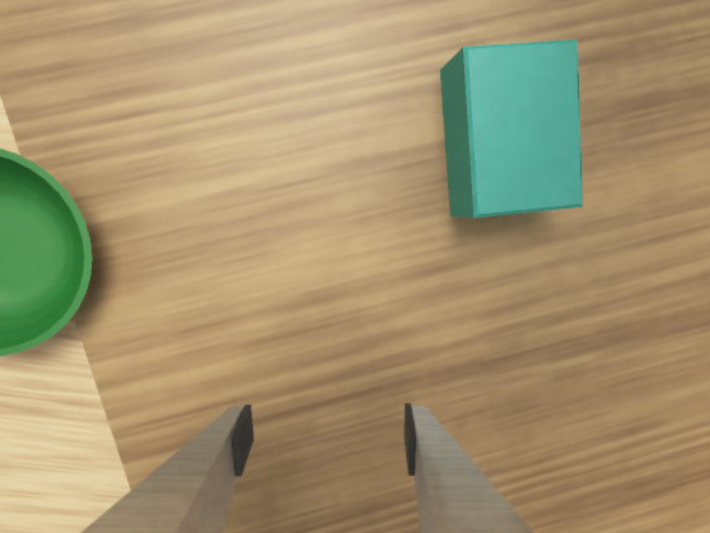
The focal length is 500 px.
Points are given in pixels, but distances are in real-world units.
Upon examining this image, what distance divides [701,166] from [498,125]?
5.12 inches

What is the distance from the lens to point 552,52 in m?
0.20

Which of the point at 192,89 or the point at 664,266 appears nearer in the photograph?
the point at 192,89

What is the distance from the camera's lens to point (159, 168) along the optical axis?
232 millimetres

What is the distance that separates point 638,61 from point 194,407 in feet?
0.91

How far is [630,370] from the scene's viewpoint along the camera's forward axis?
0.874 ft

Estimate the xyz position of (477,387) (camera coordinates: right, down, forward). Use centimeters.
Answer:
(6.4, 6.3, 25.9)

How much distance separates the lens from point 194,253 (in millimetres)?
238

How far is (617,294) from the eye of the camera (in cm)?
26.1

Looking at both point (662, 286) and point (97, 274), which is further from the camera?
point (662, 286)

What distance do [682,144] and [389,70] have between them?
15.4 cm

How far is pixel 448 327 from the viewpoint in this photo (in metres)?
0.25

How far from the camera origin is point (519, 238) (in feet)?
0.83

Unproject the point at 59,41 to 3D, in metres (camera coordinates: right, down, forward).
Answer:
(-0.128, -0.097, 0.222)

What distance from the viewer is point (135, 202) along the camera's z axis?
0.23 metres

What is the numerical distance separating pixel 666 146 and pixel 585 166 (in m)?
0.04

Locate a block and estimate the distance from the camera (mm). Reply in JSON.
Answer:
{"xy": [513, 129], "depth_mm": 206}

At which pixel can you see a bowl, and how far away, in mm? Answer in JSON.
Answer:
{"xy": [14, 253], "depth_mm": 226}
